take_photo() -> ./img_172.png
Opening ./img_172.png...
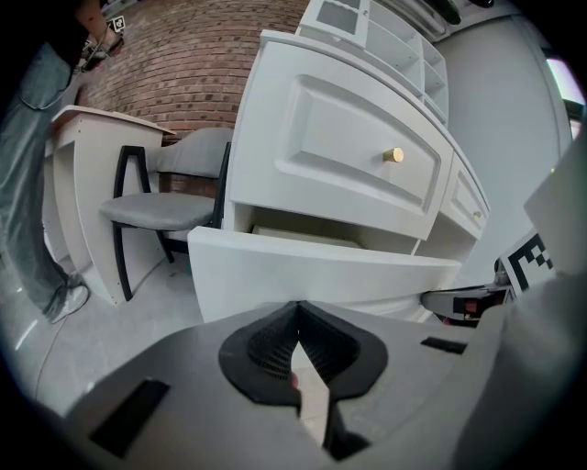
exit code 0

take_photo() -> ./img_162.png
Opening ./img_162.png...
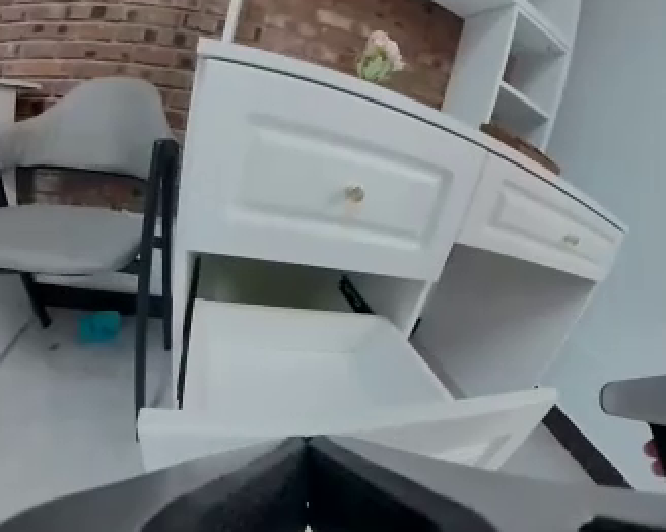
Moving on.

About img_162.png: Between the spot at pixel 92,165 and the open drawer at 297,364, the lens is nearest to the open drawer at 297,364.
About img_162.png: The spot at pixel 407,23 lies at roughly 913 mm from the camera.
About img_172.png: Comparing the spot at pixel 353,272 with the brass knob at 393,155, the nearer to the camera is the spot at pixel 353,272.
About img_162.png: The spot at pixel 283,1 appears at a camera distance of 775 mm.
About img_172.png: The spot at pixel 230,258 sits 96 mm from the camera.
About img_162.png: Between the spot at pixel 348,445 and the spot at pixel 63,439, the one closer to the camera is the spot at pixel 348,445.
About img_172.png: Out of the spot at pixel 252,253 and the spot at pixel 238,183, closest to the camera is the spot at pixel 252,253.
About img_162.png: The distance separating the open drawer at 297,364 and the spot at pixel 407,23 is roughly 1136 mm.
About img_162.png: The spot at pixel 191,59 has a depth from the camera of 769 mm.
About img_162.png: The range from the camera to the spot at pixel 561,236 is 564 mm.
